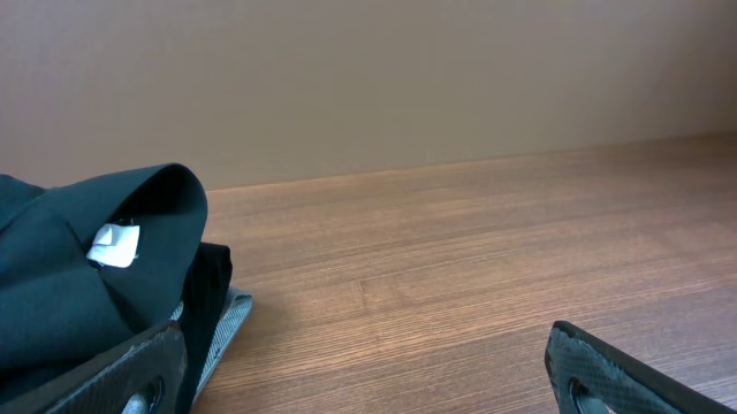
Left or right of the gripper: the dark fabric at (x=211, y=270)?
left

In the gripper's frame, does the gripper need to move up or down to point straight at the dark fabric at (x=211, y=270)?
down

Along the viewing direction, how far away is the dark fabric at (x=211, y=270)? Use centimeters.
approximately 30.5 cm

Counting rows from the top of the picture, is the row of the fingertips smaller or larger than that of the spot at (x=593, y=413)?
smaller

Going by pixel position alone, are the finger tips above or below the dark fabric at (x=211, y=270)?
below

